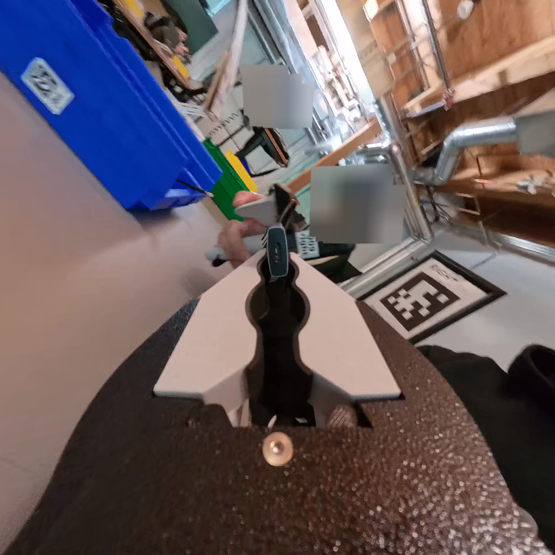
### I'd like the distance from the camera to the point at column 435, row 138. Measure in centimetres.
387.9 cm

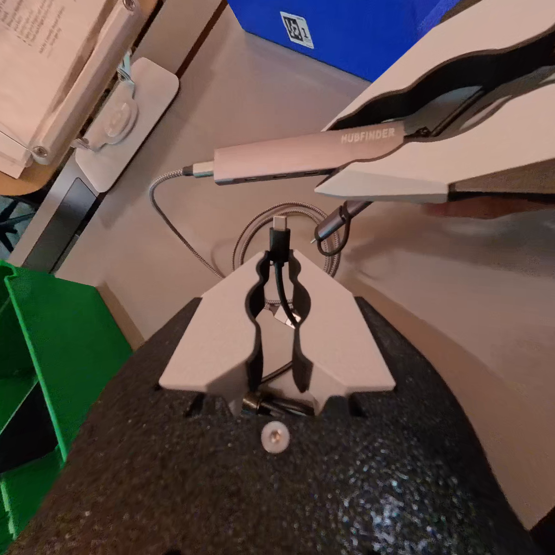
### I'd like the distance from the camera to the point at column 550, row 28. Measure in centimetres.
7.7 cm

